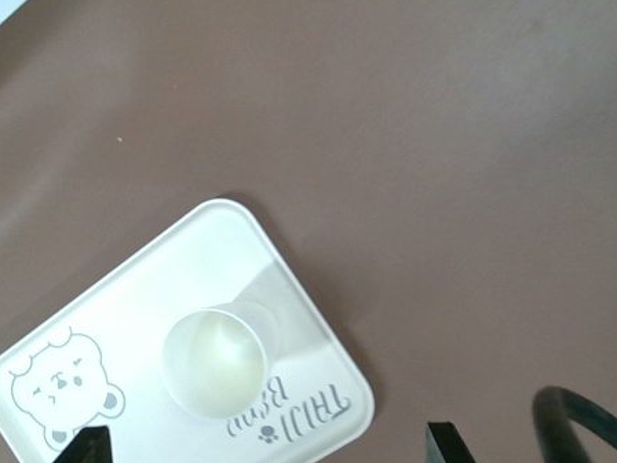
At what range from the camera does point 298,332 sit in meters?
0.427

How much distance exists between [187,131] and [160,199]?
0.198 feet

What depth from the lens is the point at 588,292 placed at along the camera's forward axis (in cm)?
38.7

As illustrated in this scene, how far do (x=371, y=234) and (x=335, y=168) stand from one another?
58mm

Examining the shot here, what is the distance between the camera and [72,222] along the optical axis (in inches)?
18.03

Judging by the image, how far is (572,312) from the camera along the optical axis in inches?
15.37

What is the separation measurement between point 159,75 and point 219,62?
0.173 ft

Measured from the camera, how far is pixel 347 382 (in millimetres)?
422

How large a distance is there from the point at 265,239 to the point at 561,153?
0.748 feet

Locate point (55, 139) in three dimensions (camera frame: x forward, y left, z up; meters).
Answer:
(0.455, 0.218, 0.079)

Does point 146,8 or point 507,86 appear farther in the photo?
point 146,8

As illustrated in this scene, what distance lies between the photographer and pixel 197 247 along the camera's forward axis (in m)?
0.436

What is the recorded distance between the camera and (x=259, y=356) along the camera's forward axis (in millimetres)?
414

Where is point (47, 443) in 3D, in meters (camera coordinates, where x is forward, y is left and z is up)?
(0.476, 0.237, -0.192)

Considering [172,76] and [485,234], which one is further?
[172,76]

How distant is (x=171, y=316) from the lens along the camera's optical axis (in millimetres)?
445

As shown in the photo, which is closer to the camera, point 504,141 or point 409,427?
point 504,141

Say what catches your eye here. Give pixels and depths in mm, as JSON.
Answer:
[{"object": "tray", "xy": [108, 317], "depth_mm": 455}]
